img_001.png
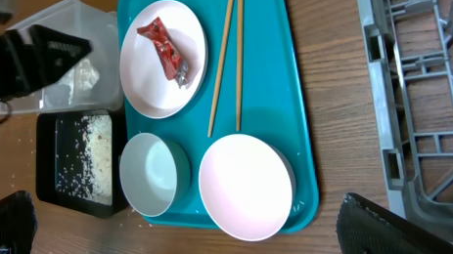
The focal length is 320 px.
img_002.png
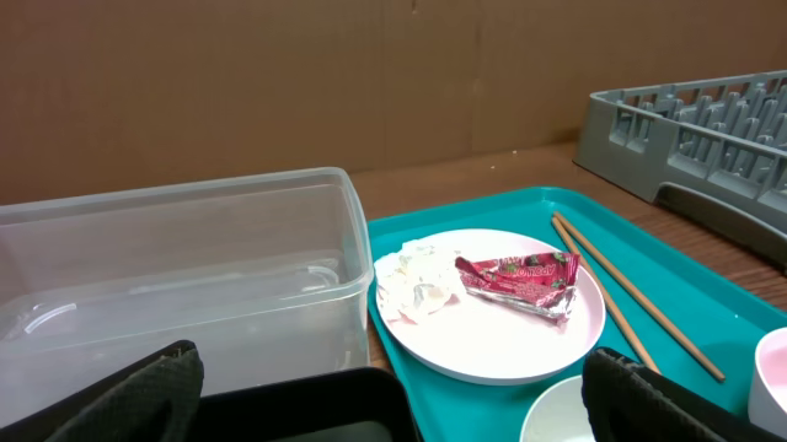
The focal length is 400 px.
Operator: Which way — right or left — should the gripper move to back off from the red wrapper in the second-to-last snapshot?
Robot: Right
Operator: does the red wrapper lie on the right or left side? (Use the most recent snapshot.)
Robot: Right
